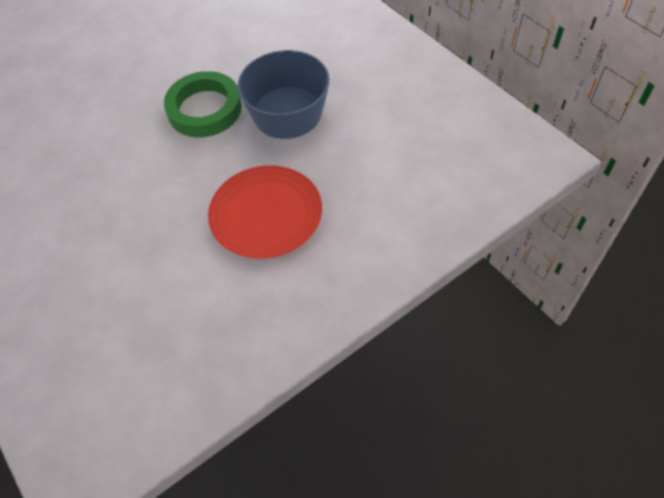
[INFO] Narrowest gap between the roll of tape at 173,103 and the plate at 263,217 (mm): 88
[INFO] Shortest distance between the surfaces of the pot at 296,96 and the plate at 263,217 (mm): 53
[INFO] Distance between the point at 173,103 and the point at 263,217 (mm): 236
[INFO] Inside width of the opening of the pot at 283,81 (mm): 120
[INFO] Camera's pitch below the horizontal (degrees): 57
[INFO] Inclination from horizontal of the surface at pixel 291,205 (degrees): 0
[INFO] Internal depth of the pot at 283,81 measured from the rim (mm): 56
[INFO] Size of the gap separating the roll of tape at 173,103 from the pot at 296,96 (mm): 13
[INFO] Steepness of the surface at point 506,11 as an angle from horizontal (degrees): 90
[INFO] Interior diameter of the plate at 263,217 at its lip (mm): 145
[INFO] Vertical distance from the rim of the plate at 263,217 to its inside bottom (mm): 8
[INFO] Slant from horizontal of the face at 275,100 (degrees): 0
